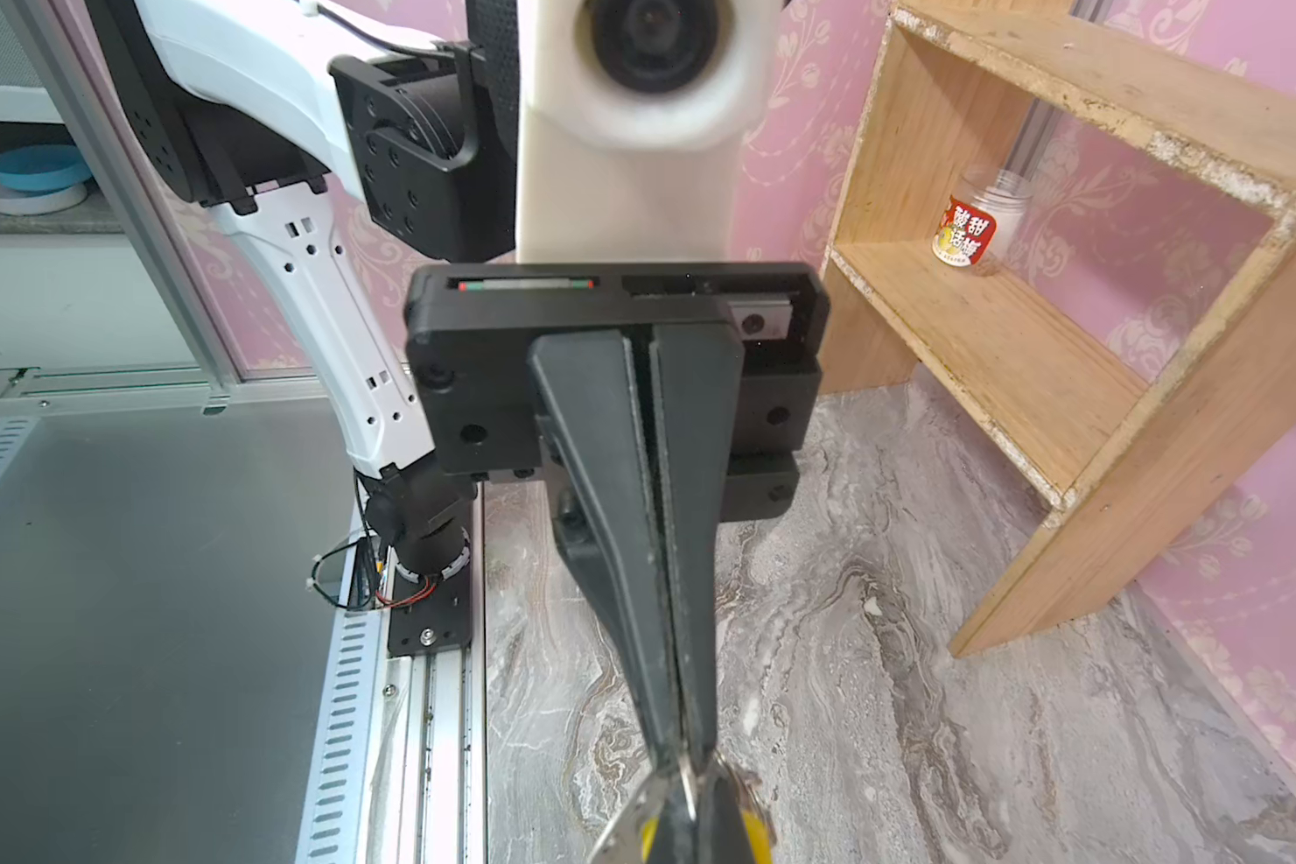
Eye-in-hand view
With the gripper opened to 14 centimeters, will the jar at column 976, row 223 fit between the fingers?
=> yes
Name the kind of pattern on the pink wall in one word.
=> Floral
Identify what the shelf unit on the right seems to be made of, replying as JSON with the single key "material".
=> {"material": "wood"}
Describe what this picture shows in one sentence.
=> A black robot gripper holds a metal and yellow item above a grey marbled surface, with a white and black robot arm on the left and a wooden shelf holding a labelled clear container against a pink wall on the right.
